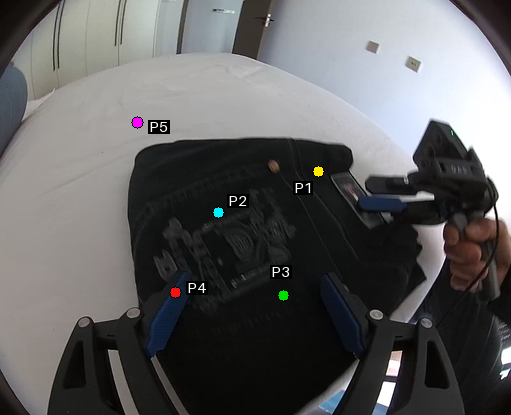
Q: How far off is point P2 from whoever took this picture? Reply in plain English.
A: Close to 14.3 centimeters.
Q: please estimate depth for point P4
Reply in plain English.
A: Looks like 8.8 centimeters.
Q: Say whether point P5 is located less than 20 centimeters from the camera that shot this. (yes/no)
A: no
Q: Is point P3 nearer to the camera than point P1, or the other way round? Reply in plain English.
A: The closer one is point P3.
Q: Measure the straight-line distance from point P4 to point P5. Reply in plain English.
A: About 32.5 centimeters apart.
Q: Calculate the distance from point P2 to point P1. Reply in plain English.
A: approx 10.9 centimeters
